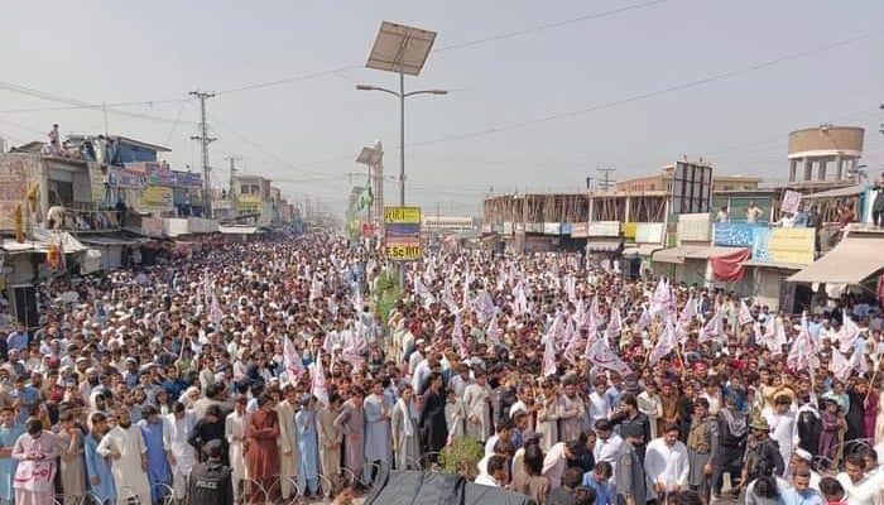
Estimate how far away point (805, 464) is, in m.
4.746
